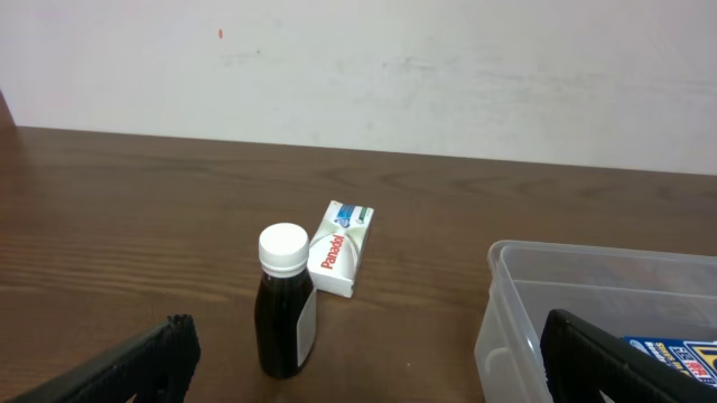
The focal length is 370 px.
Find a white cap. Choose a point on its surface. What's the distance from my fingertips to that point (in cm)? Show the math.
Where the fingertips would meet: pixel (357, 330), depth: about 9.5 cm
White cap: pixel (282, 239), depth: about 21.8 cm
Ahead = object depth - fingertip depth = 21.8 - 9.5 = 12.3 cm
Right of the fingertips: about -4.6 cm
Down from the fingertips: about -1.2 cm
Distance = sqrt(ahead^2 + right^2 + down^2) = sqrt(12.3^2 + (-4.6)^2 + (-1.2)^2) = 13.2 cm
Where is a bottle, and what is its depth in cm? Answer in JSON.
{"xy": [285, 308], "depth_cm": 22.4}
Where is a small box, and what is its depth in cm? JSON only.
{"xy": [342, 233], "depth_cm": 36.7}
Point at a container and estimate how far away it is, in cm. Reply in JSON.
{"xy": [641, 292], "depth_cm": 26.6}
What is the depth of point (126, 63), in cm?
54.8
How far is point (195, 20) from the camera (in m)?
0.515
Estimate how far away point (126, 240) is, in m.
0.378
